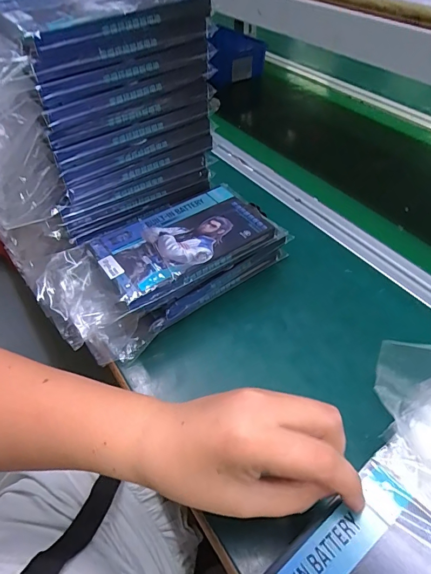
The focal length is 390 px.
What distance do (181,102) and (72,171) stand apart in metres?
0.13

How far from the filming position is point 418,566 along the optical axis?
0.650 feet

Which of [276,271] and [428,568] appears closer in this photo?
[428,568]

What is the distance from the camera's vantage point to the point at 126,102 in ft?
1.15

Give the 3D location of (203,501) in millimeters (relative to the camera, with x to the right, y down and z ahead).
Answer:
(-6, 120, 217)

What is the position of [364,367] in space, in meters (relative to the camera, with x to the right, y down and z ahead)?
(0.136, 0.073, 0.356)

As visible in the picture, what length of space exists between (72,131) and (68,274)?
13.6cm

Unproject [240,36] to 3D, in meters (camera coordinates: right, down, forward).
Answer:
(0.057, -0.579, 0.904)

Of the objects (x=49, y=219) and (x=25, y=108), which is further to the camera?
(x=49, y=219)

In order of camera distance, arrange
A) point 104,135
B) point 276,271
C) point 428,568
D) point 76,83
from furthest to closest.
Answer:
point 276,271
point 104,135
point 76,83
point 428,568

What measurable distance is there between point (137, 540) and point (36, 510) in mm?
101

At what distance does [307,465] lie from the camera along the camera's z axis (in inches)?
7.55

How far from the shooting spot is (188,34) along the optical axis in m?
0.35

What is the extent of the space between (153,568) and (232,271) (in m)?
0.30

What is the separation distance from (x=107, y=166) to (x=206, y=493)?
0.948 ft

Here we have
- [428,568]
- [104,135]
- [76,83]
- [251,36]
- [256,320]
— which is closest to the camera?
[428,568]

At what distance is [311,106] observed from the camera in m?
0.82

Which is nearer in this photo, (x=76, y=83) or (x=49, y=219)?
(x=76, y=83)

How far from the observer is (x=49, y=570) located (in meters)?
0.28

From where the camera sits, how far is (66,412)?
247 mm

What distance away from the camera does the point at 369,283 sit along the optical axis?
0.43 meters

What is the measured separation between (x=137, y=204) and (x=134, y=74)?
122mm

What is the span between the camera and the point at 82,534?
33.9 centimetres
